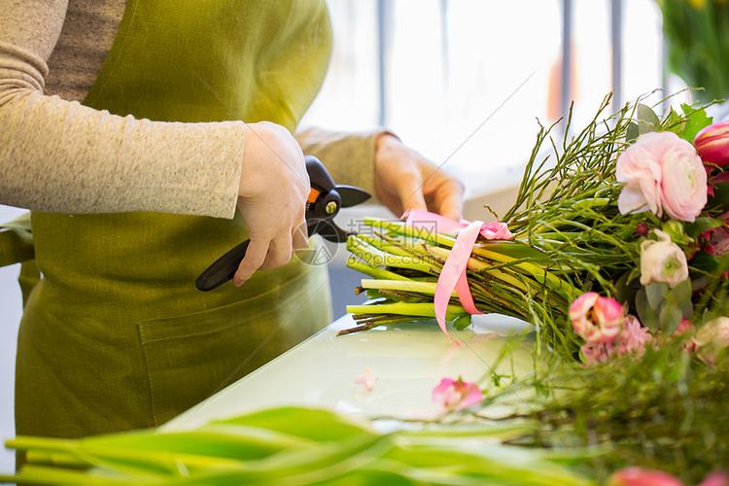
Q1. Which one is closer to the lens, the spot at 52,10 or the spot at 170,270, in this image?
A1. The spot at 52,10

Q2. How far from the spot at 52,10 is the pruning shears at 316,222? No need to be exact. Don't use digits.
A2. Thirty-three centimetres

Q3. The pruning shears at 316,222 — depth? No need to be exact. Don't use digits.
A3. One hundred nine centimetres

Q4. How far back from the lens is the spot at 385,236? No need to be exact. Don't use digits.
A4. One hundred nine centimetres

